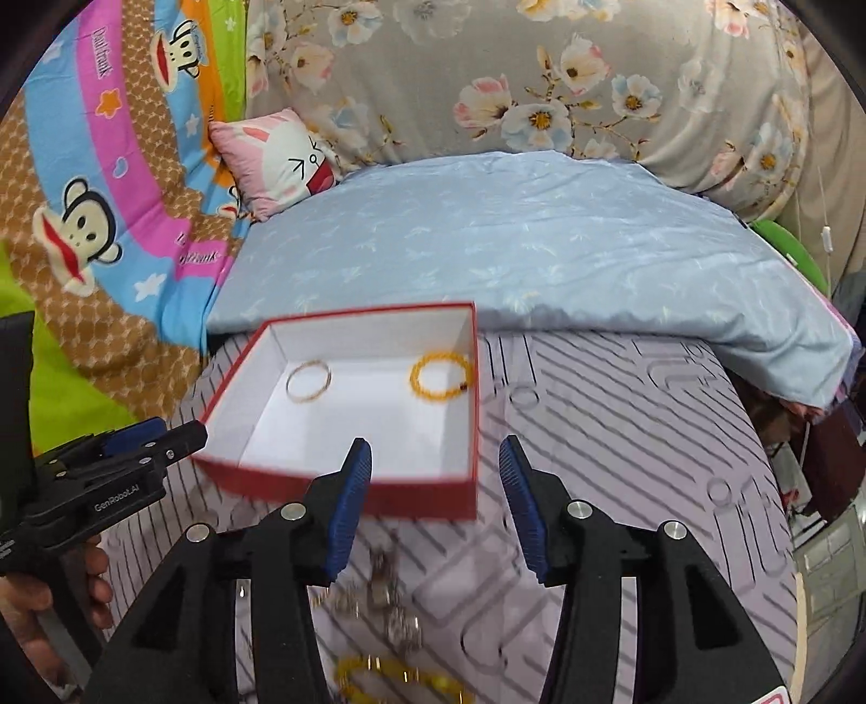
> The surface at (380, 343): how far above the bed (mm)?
19 millimetres
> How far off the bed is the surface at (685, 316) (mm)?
25 millimetres
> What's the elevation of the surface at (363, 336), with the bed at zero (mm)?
29 millimetres
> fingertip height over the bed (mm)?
118 millimetres
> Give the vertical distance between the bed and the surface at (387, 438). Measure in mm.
0 millimetres
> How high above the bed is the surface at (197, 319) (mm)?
41 millimetres
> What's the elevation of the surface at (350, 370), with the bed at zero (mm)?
0 millimetres
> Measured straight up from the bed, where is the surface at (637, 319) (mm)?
20 millimetres
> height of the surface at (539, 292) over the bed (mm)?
35 millimetres
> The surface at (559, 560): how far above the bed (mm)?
155 millimetres
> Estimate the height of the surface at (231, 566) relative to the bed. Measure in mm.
167 millimetres
